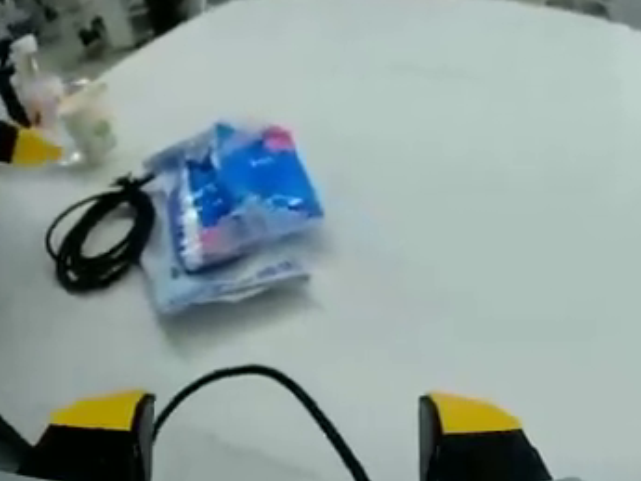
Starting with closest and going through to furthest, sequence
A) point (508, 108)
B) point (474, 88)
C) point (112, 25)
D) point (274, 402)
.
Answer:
1. point (274, 402)
2. point (508, 108)
3. point (474, 88)
4. point (112, 25)

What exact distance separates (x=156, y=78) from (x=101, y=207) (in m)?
0.38

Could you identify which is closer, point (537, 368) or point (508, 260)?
point (537, 368)

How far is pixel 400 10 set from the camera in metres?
0.77

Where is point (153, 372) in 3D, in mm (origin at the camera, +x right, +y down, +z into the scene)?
(-104, 86, 224)

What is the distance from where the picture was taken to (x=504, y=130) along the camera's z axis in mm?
378

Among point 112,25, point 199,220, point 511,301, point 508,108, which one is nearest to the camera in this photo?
point 511,301

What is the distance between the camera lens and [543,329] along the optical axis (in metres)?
0.22

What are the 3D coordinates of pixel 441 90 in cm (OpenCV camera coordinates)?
(15.7, -18.6, 45.5)

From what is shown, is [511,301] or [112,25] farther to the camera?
[112,25]

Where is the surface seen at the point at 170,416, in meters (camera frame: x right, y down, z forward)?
(-0.085, 0.105, 0.201)

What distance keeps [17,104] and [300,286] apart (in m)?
0.75

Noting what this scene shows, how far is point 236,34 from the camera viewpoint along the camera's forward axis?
0.74 meters

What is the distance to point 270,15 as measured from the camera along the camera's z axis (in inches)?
32.99

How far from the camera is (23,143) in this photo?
23.4 centimetres

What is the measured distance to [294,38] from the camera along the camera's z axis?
667 millimetres

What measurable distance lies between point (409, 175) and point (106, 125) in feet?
1.11

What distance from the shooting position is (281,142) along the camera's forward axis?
33.9cm

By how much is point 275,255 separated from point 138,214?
0.13 meters

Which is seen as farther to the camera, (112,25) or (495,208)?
(112,25)

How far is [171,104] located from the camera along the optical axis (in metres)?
0.51

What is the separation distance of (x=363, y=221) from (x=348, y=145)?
0.11 metres

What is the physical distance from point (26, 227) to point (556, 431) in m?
0.50
